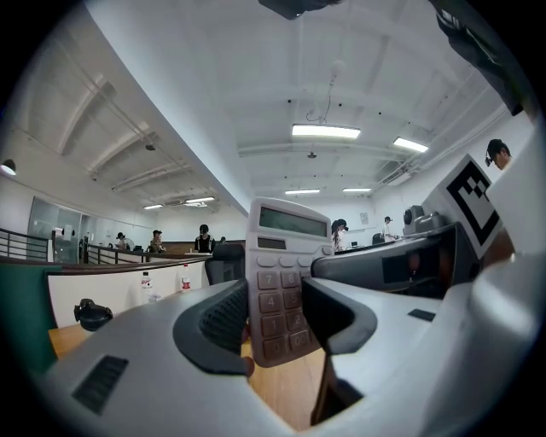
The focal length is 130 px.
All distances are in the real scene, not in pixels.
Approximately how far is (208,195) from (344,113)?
16.346 ft

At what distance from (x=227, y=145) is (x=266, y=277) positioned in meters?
2.714

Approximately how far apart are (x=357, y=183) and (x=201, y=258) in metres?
5.835

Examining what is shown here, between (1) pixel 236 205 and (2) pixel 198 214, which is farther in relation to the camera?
(2) pixel 198 214

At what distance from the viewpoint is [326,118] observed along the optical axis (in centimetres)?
221.1

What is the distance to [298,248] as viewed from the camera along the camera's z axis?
10.6 centimetres

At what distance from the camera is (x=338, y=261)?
0.286ft

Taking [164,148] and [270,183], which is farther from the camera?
[270,183]

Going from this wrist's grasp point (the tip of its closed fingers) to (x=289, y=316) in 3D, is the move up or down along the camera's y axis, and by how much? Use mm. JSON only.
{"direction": "down", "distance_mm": 29}

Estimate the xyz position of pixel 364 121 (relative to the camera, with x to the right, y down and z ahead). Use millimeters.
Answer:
(2108, -2187, 2152)

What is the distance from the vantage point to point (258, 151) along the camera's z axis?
298.4 cm

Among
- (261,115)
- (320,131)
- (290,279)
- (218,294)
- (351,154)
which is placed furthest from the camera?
(351,154)

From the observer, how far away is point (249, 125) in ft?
7.760

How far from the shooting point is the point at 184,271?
83.2 cm

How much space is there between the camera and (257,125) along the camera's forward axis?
7.767ft

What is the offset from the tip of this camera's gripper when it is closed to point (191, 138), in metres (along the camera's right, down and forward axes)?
(-0.889, -0.913, 1.031)

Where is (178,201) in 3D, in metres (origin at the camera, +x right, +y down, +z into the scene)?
(-3.689, -0.642, 4.409)

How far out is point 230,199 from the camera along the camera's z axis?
2.675m

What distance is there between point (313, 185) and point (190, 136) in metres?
4.564

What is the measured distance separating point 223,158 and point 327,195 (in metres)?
4.567

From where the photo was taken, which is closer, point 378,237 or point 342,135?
point 342,135

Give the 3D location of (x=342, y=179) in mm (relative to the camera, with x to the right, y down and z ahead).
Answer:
(2727, -1464, 4535)

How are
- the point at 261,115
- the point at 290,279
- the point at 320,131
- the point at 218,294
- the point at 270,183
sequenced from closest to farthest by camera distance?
the point at 218,294, the point at 290,279, the point at 320,131, the point at 261,115, the point at 270,183

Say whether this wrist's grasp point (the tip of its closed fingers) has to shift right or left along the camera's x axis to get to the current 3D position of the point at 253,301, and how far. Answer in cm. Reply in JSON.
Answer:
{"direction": "left", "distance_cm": 2.2}

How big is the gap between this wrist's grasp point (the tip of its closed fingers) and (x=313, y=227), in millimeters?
54

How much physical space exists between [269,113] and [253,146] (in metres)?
0.885

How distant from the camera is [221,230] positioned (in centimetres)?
512.8
